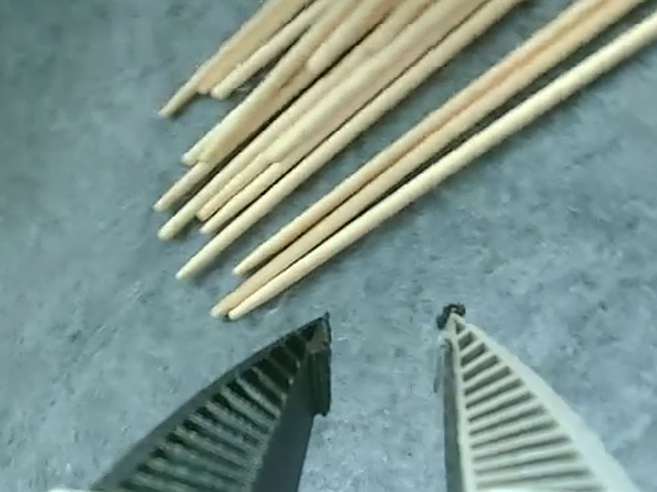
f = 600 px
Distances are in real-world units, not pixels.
What's the as-the-crow-flies distance from the spot at x=103, y=142 to the spot at x=12, y=119?
Answer: 60 millimetres
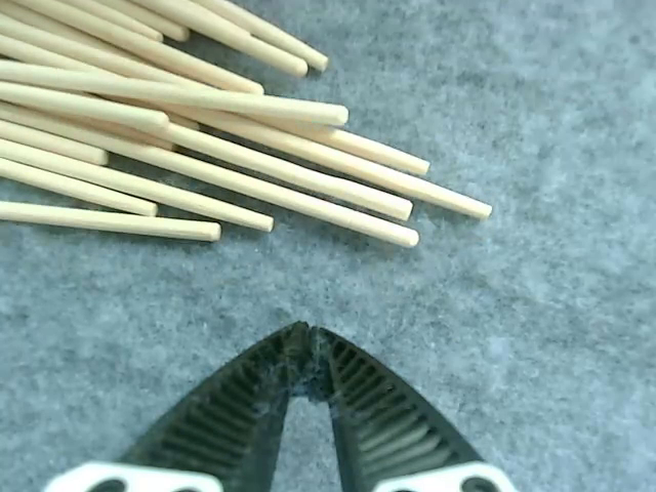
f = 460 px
What's the as-the-crow-flies distance from the spot at x=157, y=329 to the spot at x=356, y=120?
Answer: 89 millimetres
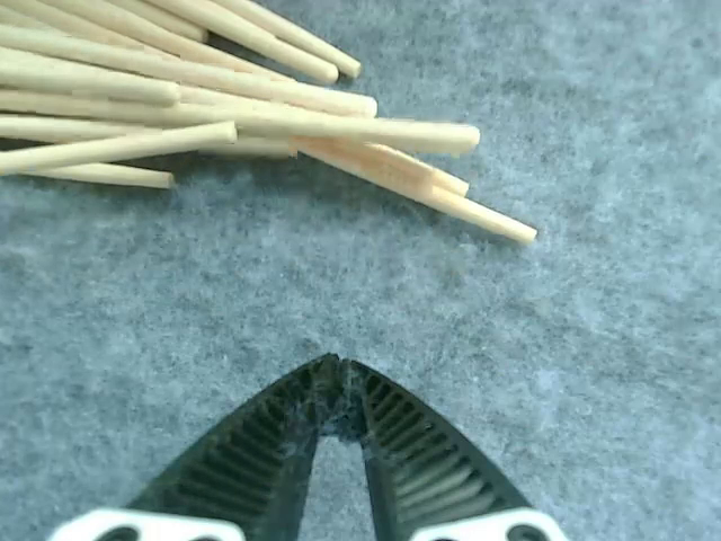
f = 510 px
What's the as-the-crow-flies distance from the spot at x=44, y=44 to the spot at x=107, y=393?
Answer: 102 millimetres
